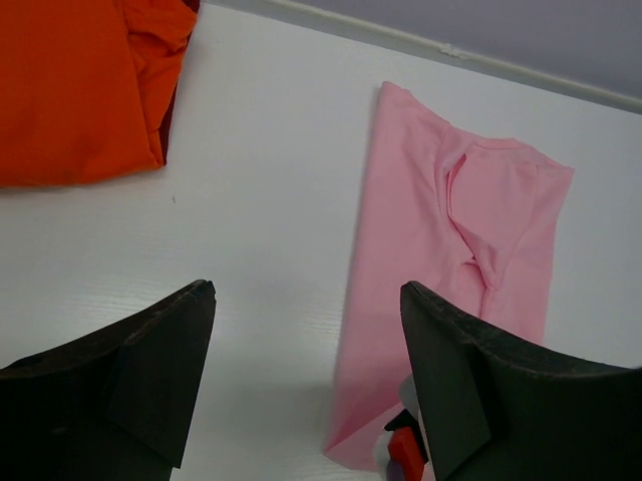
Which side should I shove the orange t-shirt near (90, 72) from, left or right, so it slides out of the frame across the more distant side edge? Left
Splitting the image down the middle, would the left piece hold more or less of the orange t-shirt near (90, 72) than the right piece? More
